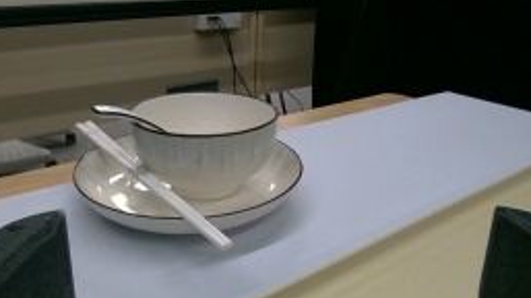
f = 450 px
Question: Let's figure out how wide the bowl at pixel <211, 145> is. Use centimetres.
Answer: 10.1

